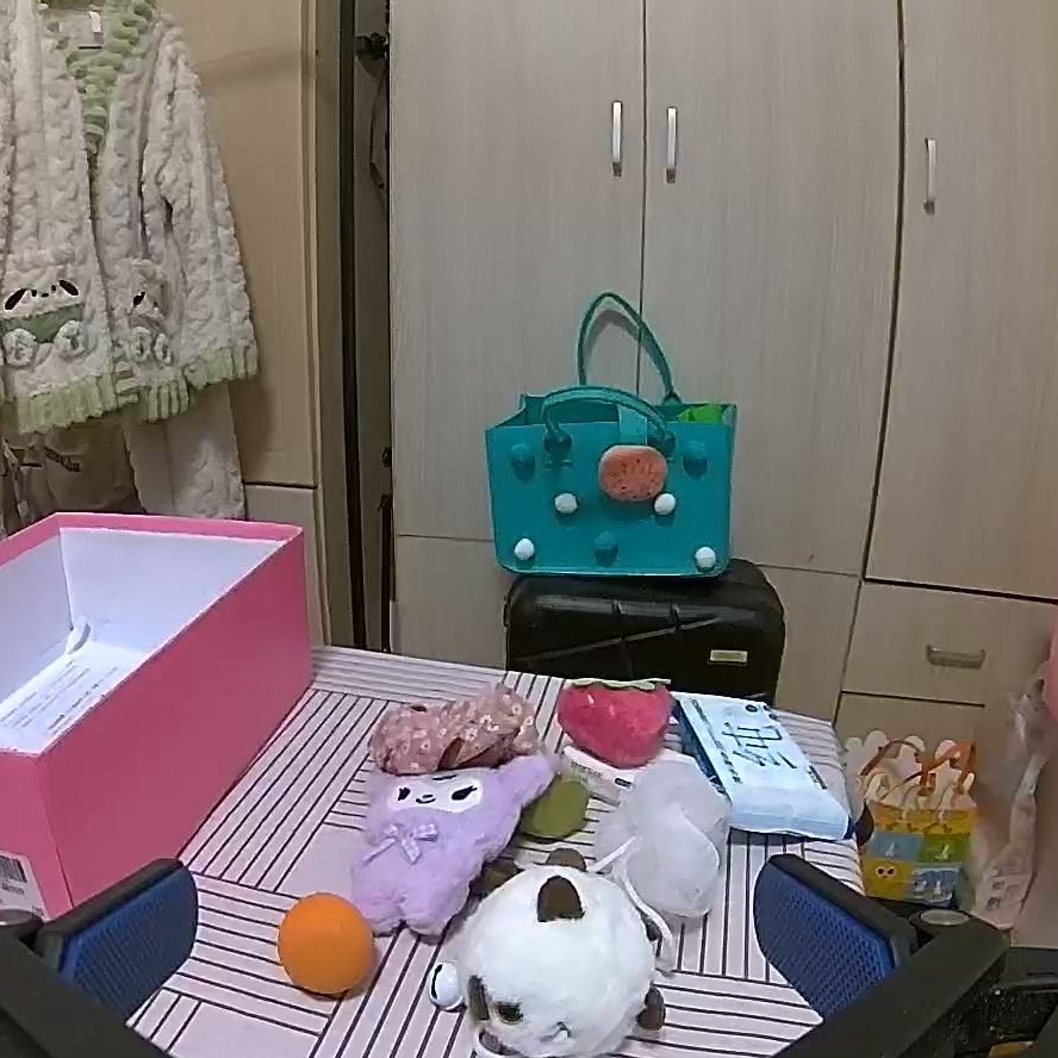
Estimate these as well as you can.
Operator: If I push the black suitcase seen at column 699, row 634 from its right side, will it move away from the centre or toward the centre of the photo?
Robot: Toward the centre
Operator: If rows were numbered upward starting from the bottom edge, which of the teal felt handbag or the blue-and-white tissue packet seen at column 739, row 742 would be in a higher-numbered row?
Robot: The teal felt handbag
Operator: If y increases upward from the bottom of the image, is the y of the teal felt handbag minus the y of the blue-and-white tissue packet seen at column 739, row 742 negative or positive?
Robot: Positive
